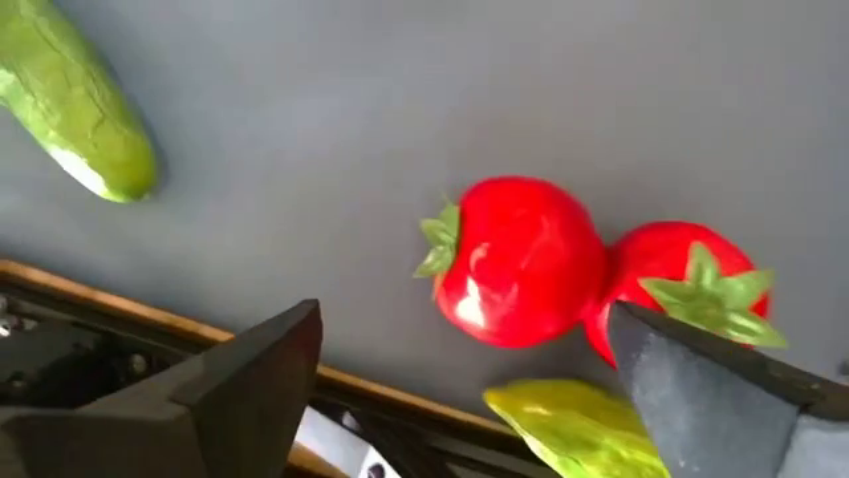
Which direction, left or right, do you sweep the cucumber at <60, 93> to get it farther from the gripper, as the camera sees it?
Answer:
left
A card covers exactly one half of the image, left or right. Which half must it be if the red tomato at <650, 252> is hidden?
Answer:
right
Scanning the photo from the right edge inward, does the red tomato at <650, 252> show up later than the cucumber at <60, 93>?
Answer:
no
